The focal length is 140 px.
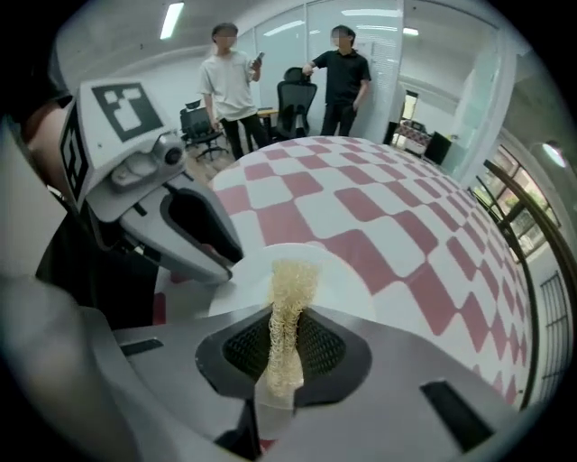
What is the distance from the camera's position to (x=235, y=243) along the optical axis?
137 mm

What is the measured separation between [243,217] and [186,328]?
16.7cm

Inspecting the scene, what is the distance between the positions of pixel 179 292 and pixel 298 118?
6.228 ft

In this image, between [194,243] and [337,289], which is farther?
[337,289]

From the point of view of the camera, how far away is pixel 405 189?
250 mm

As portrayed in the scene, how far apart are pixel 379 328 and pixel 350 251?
10.8 centimetres

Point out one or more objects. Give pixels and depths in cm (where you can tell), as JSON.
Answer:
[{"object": "plate", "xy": [356, 280], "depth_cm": 12.8}, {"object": "pale yellow mesh scrubber", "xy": [291, 297]}]

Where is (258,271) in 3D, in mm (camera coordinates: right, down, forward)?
(-35, 40, 136)

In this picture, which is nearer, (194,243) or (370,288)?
(194,243)

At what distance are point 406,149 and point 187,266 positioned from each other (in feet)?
13.204

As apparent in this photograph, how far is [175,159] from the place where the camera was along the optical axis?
0.086m

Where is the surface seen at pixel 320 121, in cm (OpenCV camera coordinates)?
(34.6, -135.1, 133.3)

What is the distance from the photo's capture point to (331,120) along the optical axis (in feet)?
3.619

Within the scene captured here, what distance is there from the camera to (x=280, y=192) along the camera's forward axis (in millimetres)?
233

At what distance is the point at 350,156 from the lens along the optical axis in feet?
1.136

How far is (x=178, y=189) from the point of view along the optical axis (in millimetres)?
100

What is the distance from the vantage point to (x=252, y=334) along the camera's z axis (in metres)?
0.066

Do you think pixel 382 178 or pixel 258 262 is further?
pixel 382 178
